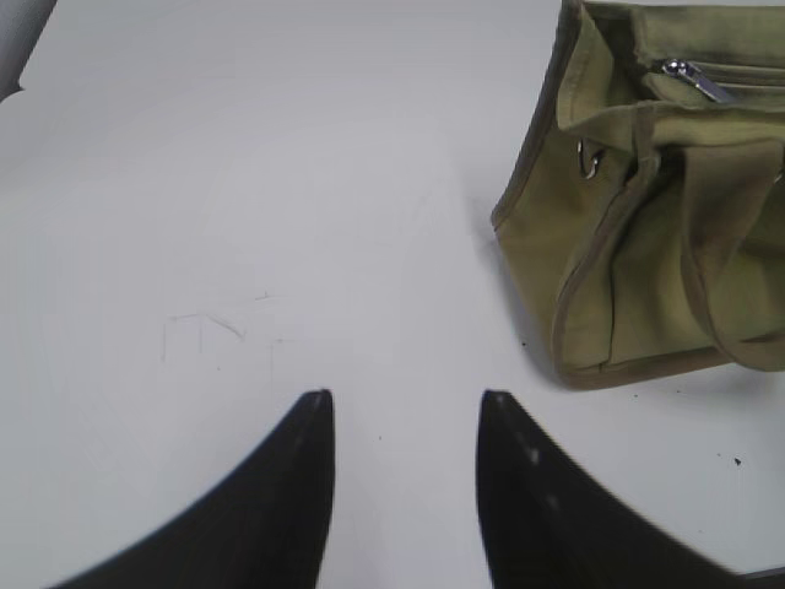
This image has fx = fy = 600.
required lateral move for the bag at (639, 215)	right
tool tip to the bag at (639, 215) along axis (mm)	203
